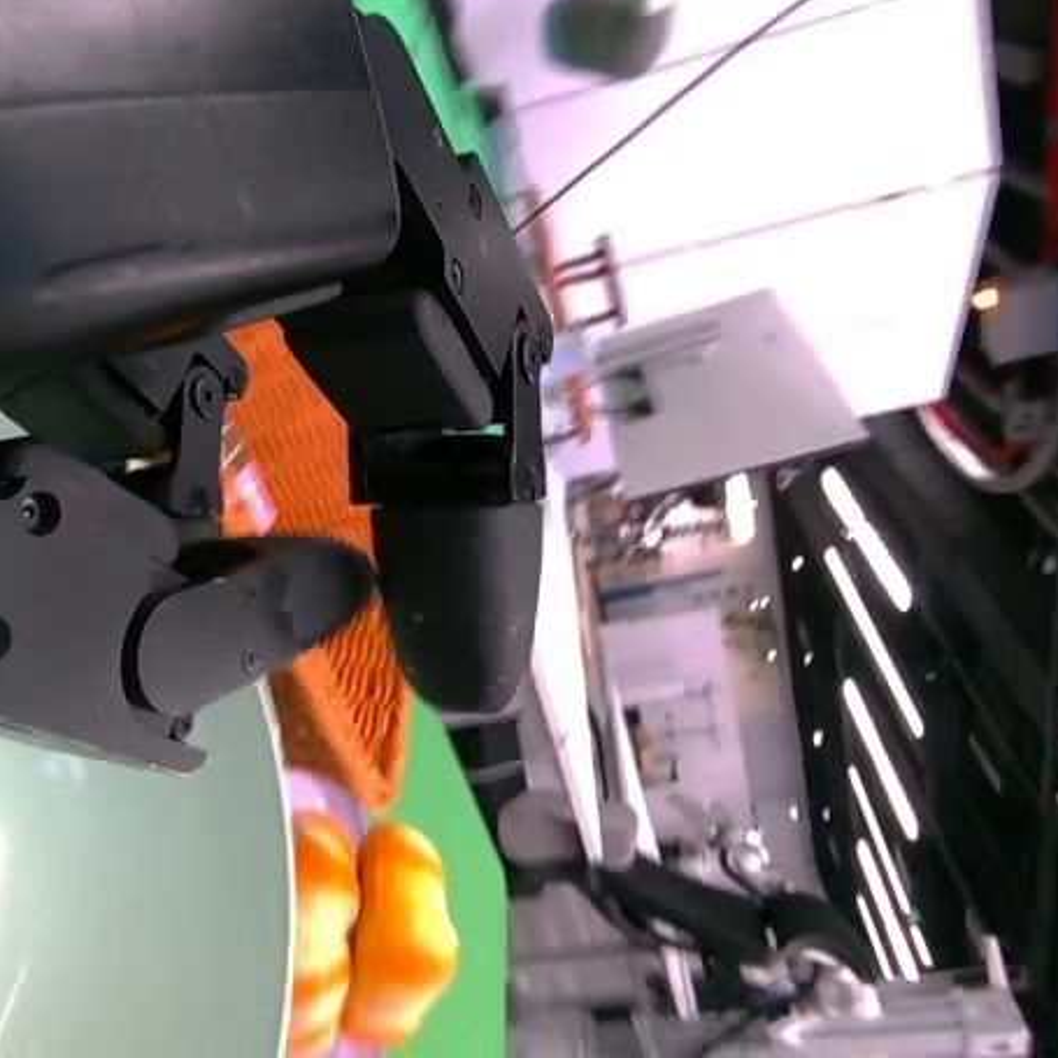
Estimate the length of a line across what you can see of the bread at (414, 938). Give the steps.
Actual span ≈ 5.1 cm
Edges: (355, 932), (459, 944)
Apparent span = √((459 − 355)² + (944 − 932)²) = 105 px
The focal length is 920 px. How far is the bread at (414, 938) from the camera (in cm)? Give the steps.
Distance from the camera = focal length × actual span ÷ apparent span = 920 × 5.1 ÷ 105 = 44.7 cm
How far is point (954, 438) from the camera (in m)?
5.315
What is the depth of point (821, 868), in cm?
601.6
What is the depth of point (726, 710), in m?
5.886
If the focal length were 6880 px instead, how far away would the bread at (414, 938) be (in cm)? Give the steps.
Distance from the camera = focal length × actual span ÷ apparent span = 6880 × 5.1 ÷ 105 = 334.2 cm
